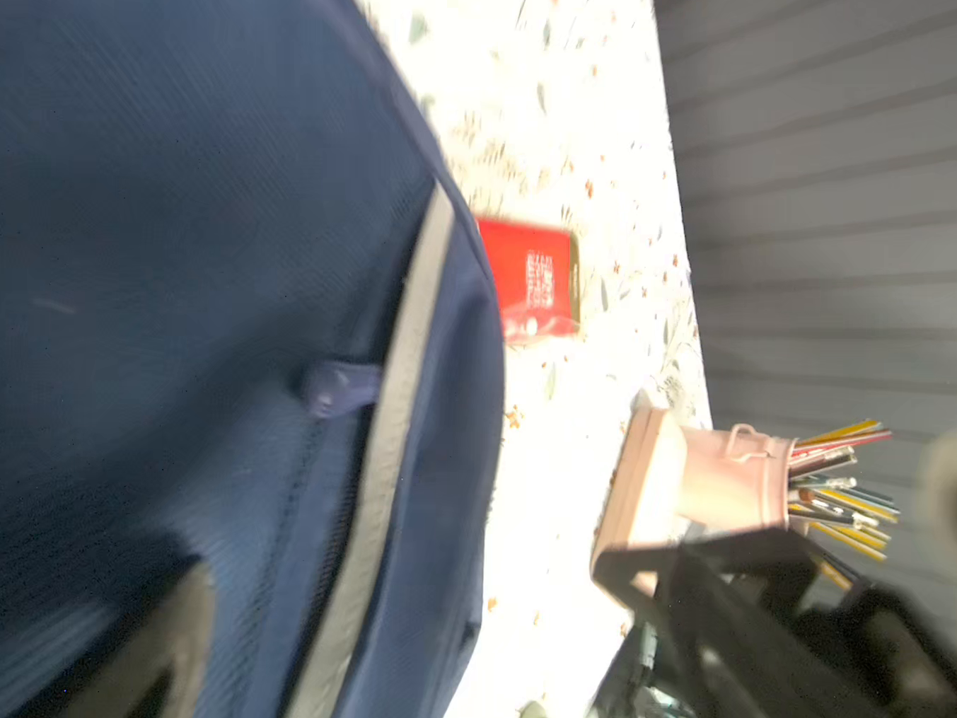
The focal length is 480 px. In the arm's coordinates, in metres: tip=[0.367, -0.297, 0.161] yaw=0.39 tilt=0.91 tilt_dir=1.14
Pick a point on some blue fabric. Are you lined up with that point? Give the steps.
Blue fabric: pixel (102, 211)
Where the gripper would land, going straight down: (328, 533)
Error right in the picture: about -0.052 m
Error up in the picture: about 0.067 m
Picture right, in the arm's axes = (cos(yaw), sin(yaw)) = (cos(0.39), sin(0.39)) = (0.925, 0.380)
Picture up, in the arm's axes = (-sin(yaw), cos(yaw)) = (-0.380, 0.925)
Move = error right * picture right + error up * picture up = -0.052 * (0.925, 0.380) + 0.067 * (-0.380, 0.925) = (-0.074, 0.042) m
Goal = tip + move = (0.367, -0.297) + (-0.074, 0.042) = (0.293, -0.255) m
Distance to move = sqrt((-0.074)^2 + 0.042^2) = 0.085 m
Lined up (within 0.02 m)? 0.085 >= 0.02, so no
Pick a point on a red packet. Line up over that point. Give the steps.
Red packet: pixel (532, 256)
Where the gripper would land, going straight down: (328, 533)
Error right in the picture: about 0.220 m
Error up in the picture: about 0.112 m
Picture right, in the arm's axes = (cos(yaw), sin(yaw)) = (cos(0.39), sin(0.39)) = (0.925, 0.380)
Picture up, in the arm's axes = (-sin(yaw), cos(yaw)) = (-0.380, 0.925)
Move = error right * picture right + error up * picture up = 0.220 * (0.925, 0.380) + 0.112 * (-0.380, 0.925) = (0.161, 0.187) m
Goal = tip + move = (0.367, -0.297) + (0.161, 0.187) = (0.528, -0.110) m
Distance to move = sqrt(0.161^2 + 0.187^2) = 0.247 m
Lined up to begin with (within 0.02 m)? 0.247 >= 0.02, so no
